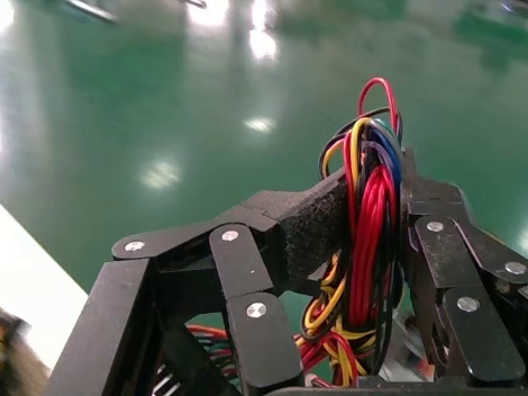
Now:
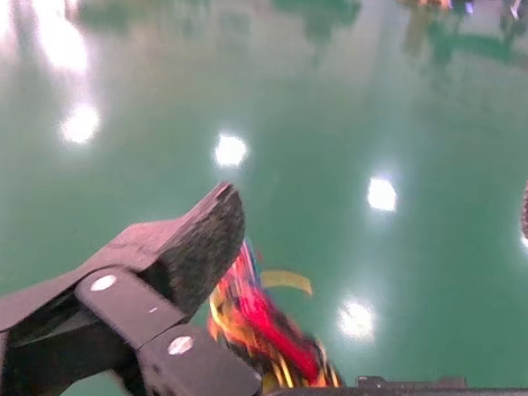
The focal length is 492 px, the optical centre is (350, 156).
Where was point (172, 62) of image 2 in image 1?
[354, 74]
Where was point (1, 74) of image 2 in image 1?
[216, 68]
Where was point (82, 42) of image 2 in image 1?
[280, 48]
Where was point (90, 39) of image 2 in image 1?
[286, 47]
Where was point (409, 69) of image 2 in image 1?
out of view
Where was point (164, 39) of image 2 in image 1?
[350, 53]
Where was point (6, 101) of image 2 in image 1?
[218, 89]
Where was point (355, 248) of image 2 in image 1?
hidden
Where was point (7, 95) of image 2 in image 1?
[220, 84]
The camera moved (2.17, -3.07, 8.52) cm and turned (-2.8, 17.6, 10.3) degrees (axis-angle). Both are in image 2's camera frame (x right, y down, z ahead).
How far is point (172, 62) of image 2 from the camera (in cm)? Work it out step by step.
Match in image 1: (354, 74)
Lens distortion: small
Without the rotation = (354, 74) rotated by (2.8, -17.6, -10.3) degrees = (180, 59)
Shift in x = 180 - 172 = 8 px, too small to triangulate
Depth by eye ~ 276.6 cm
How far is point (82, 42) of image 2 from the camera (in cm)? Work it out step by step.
Match in image 1: (280, 48)
Lens distortion: small
Without the rotation = (280, 48) rotated by (2.8, -17.6, -10.3) degrees = (88, 40)
Shift in x = 88 - 82 = 6 px, too small to triangulate
Depth by eye ~ 278.5 cm
